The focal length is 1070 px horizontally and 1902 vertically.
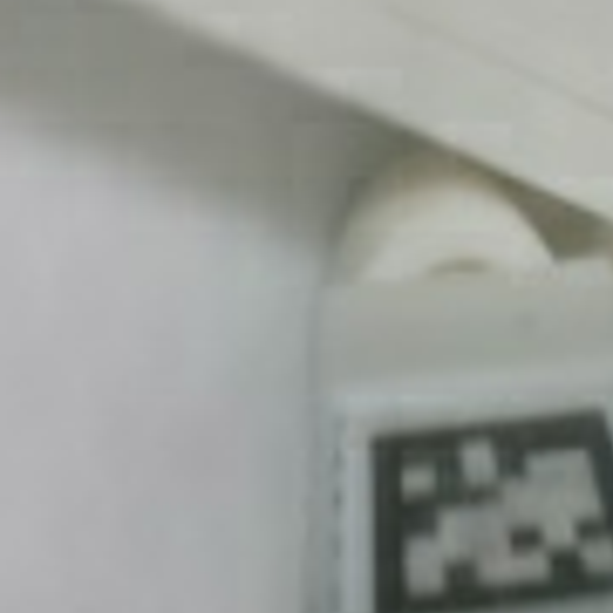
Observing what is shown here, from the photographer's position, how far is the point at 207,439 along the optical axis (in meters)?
0.151

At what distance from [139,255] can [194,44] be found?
0.017 m

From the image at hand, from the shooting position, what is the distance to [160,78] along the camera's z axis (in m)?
0.145

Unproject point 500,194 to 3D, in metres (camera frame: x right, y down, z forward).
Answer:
(0.023, -0.008, 0.125)

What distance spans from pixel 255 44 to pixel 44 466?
0.052 m

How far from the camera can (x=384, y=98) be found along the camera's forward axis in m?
0.120

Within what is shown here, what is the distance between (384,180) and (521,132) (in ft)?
0.083

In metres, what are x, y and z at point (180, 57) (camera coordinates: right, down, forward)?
(-0.016, -0.018, 0.145)

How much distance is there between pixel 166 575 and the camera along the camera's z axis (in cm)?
15.3

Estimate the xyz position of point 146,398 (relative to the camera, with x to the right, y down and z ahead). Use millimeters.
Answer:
(-21, 7, 150)

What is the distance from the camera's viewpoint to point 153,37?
5.68 inches

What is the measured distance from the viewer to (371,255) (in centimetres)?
12.8

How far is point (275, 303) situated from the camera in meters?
0.148

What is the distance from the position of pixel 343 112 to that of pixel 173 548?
0.041 m

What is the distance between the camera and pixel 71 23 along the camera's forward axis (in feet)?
0.472

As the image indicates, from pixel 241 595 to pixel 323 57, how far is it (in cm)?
5.3

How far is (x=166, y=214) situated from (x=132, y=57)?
0.47 inches

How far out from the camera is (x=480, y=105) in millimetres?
120
